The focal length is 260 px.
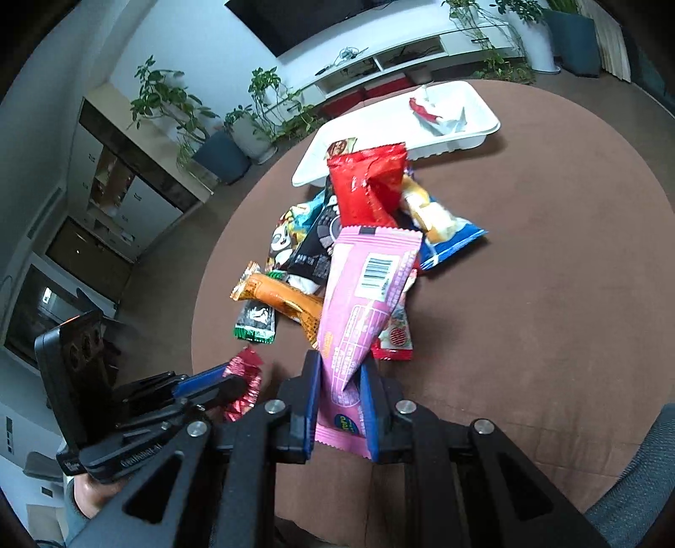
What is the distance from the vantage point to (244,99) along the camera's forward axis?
1.745 metres

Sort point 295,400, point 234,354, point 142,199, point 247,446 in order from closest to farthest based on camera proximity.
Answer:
point 247,446 → point 295,400 → point 234,354 → point 142,199

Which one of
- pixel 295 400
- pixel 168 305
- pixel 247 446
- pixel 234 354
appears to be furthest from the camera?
pixel 168 305

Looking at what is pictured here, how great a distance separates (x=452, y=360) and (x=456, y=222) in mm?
104

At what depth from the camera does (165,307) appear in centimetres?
200.3

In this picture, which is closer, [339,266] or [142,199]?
[339,266]

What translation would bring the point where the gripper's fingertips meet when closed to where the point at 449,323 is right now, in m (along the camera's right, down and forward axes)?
(0.071, -0.016, 0.028)

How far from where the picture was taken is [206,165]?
2.152 meters

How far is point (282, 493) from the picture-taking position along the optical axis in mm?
155

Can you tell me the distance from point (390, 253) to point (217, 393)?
0.150 metres

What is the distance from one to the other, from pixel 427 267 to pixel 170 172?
3304 mm

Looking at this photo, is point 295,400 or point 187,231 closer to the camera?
point 295,400

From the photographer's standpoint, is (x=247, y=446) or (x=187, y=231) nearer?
(x=247, y=446)

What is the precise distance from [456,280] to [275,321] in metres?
0.173

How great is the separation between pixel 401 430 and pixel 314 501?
0.131 m

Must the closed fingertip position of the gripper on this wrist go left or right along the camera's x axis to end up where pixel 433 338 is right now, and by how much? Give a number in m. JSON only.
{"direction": "right", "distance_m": 0.061}

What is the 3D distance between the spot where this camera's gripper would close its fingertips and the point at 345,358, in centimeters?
2.8

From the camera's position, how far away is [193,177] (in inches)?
100.07

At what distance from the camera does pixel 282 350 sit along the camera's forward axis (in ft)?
0.751

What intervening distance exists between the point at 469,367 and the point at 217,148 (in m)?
2.628

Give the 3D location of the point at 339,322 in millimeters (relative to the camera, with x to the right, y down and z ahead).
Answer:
(1, 12, 108)

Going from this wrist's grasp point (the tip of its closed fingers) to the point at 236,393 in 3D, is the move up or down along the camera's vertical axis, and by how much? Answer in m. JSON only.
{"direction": "down", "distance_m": 0.039}

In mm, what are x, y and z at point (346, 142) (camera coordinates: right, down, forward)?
(13, -240, 361)

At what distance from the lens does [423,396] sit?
0.468 ft

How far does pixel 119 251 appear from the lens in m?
3.670

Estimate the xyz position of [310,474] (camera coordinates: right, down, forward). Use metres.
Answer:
(-0.020, 0.131, 0.152)

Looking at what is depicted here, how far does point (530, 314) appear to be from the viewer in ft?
0.418
